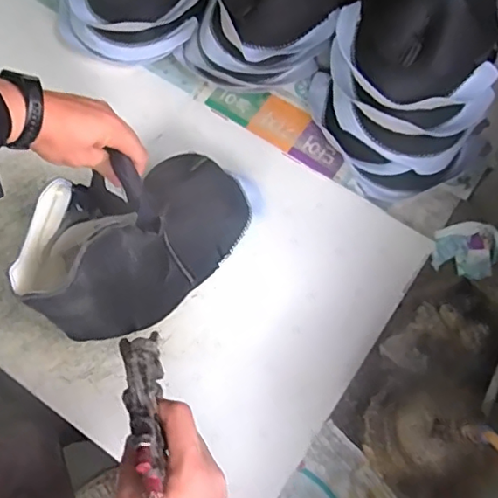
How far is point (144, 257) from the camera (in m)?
0.559
